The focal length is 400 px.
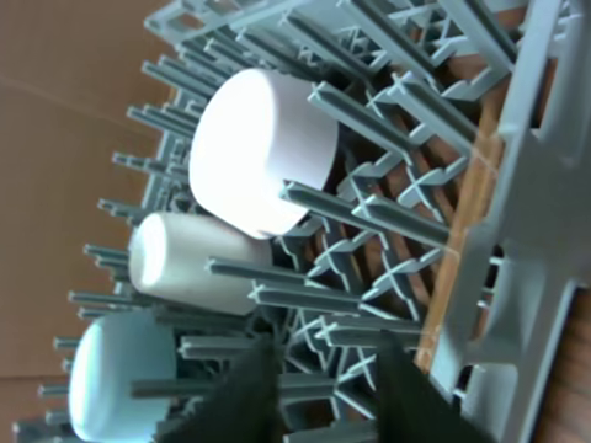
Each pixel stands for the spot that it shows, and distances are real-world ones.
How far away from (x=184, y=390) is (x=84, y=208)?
0.367 metres

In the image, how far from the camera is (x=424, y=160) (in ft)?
0.788

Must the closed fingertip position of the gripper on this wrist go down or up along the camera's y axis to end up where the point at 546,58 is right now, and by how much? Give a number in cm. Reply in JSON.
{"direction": "up", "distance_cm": 8.3}

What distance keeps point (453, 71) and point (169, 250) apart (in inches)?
8.35

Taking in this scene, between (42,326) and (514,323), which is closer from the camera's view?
(514,323)

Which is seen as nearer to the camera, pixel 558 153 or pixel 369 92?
pixel 558 153

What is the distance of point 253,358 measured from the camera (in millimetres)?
82

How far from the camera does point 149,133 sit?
1.946 feet

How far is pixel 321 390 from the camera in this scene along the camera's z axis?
237 mm

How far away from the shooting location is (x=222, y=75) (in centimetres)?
41.7

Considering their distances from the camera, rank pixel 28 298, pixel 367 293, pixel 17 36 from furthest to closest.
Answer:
pixel 28 298, pixel 17 36, pixel 367 293

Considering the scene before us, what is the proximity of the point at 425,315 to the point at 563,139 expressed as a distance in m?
0.116

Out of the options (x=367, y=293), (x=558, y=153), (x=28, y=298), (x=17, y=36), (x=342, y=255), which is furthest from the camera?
(x=28, y=298)

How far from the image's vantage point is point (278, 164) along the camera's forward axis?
0.228 meters

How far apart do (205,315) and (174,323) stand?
0.054 meters

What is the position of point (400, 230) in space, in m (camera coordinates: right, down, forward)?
(0.046, 0.004, 0.172)

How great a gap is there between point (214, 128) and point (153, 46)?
1.250 feet

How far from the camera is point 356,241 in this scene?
0.851ft

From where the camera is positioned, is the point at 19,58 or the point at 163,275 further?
the point at 19,58

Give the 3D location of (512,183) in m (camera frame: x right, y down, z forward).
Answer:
(0.065, -0.011, 0.115)

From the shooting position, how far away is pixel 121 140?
0.579 metres

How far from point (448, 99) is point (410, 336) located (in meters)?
0.130

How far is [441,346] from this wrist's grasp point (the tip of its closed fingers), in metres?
0.042

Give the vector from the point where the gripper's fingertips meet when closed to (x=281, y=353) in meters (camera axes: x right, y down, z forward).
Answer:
(-0.015, 0.058, 0.185)

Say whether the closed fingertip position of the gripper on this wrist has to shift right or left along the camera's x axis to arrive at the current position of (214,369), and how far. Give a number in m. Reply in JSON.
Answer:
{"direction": "left", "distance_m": 0.072}

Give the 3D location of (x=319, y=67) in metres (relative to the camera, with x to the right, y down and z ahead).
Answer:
(0.019, -0.120, 0.308)

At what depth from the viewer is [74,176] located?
0.563 meters
